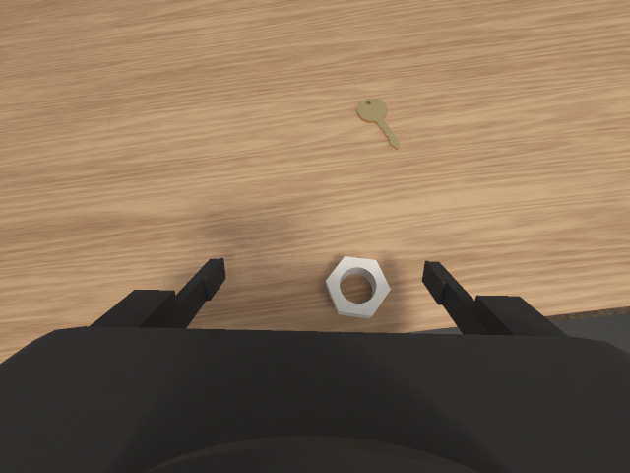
<question>Please report the distance between the lens and the spot at pixel (x=347, y=73).</question>
<answer>24 cm</answer>
<question>Seen from the camera, which is farther off, the key at (x=377, y=117) or the nut at (x=362, y=270)?</question>
<answer>the key</answer>
<question>Which is farther from the spot the photo was taken from, the spot at pixel (x=542, y=31) or the spot at pixel (x=541, y=274)?</question>
<answer>the spot at pixel (x=542, y=31)</answer>
<question>How far off is the nut at (x=362, y=270) from the key at (x=377, y=117)?</question>
<answer>13 cm</answer>
<question>Please tell me the depth of the spot at pixel (x=198, y=120) as seen from the camera.</question>
<answer>23 cm</answer>
<question>Depth to the spot at pixel (x=358, y=198), please.</question>
<answer>19 cm</answer>
<question>please estimate depth for the spot at pixel (x=69, y=201)</question>
<answer>21 cm</answer>
<question>is the camera less than 14 cm away from the spot at pixel (x=54, y=173)</question>
<answer>no</answer>
